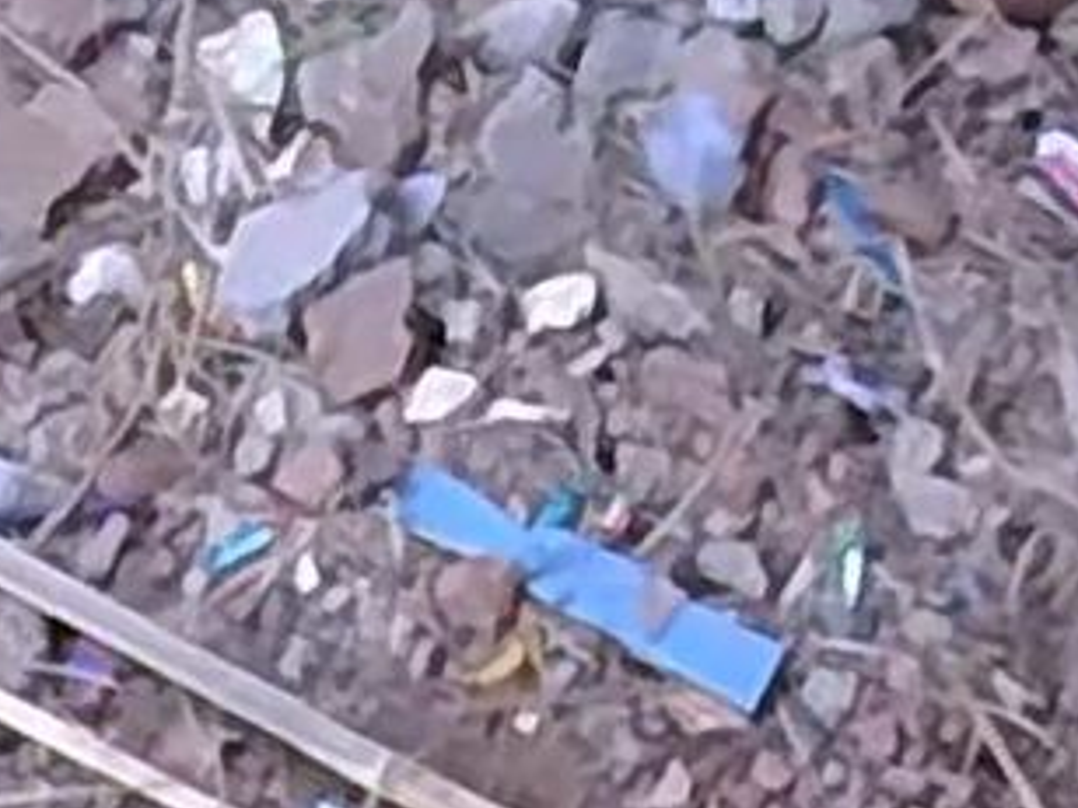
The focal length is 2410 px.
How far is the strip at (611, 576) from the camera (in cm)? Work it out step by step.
Edges: (401, 480), (772, 686)
Physical span ≈ 20.0 cm
Apparent span = √((772 − 401)² + (686 − 480)²) = 424 px
Distance from the camera = focal length × physical span ÷ apparent span = 2410 × 20.0 ÷ 424 = 113.7 cm
